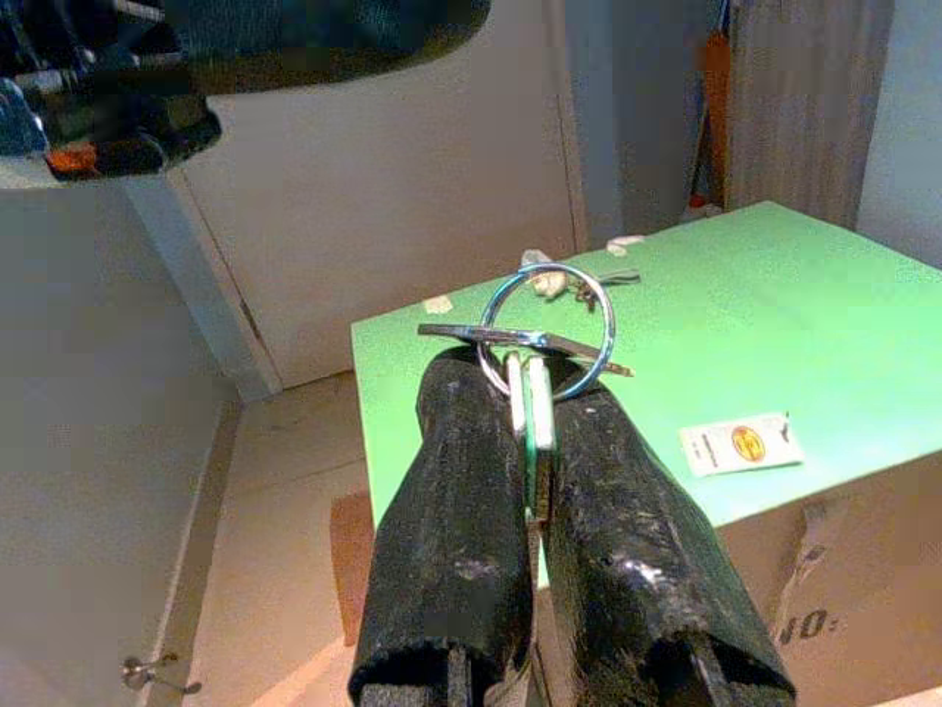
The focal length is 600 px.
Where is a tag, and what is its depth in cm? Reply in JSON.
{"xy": [751, 442], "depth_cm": 46.2}
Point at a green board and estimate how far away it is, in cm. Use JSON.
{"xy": [763, 308], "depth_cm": 60.7}
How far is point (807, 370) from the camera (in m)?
0.517
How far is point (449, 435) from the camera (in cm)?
7.1
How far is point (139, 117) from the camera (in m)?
0.141
